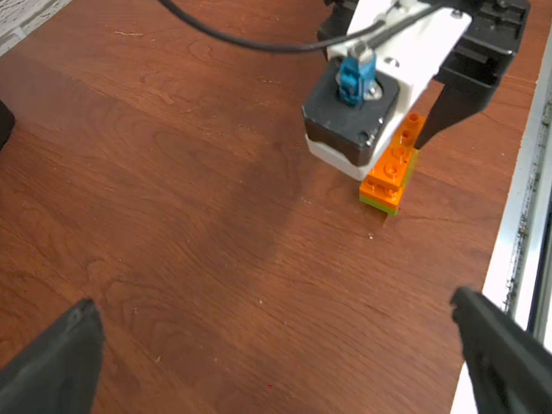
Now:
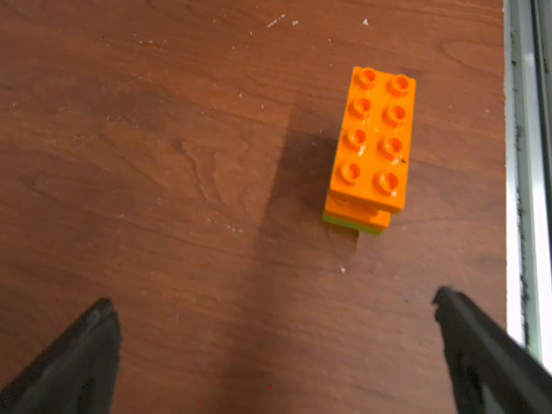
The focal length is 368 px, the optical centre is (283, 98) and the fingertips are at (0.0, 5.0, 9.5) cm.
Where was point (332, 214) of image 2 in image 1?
[364, 194]
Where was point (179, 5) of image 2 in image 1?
[291, 59]
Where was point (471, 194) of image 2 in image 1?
[475, 208]
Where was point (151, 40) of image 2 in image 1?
[271, 81]
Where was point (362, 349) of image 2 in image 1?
[374, 285]
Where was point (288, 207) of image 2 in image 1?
[341, 194]
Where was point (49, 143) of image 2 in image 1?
[206, 135]
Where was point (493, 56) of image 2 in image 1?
[518, 115]
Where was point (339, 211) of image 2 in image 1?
[368, 192]
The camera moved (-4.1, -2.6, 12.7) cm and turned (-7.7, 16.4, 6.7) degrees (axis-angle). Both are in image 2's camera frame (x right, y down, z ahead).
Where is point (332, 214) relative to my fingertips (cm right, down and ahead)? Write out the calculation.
Match in image 1: (364, 194)
Lens distortion: small
Corrected for the turn = (364, 194) rotated by (7.7, -16.4, -6.7) degrees = (264, 137)
Parallax in y = 137 - 214 = -77 px
Pixels from centre = 137 - 98 = 39 px
Depth = (focal length * move down - pixels from centre * move ahead) / parallax = (368 * (-2.6) - 39 * 12.7) / (-77) = (-956.8 - 495.3) / (-77) = -1452.1 / (-77) = 18.9 cm
Right of the camera ~ 2.5 cm
Down from the camera ~ 5.6 cm
Offset = (right, down, depth) - fingertips = (2.5, 5.6, 18.9) - (0.0, 5.0, 9.5) = (2.5, 0.6, 9.4) cm
Would the fingertips close on that exact spot? no
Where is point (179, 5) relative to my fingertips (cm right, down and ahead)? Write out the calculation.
Match in image 1: (291, 59)
Lens distortion: small
Corrected for the turn = (291, 59) rotated by (7.7, -16.4, -6.7) degrees = (174, 11)
Parallax in y = 11 - 5 = 6 px, too small to triangulate
Estimated depth ~ 30.1 cm
Right of the camera ~ -8.5 cm
Down from the camera ~ -7.1 cm
Offset = (right, down, depth) - fingertips = (-8.5, -7.1, 30.1) - (0.0, 5.0, 9.5) = (-8.5, -12.1, 20.6) cm
Would the fingertips close on that exact spot? no
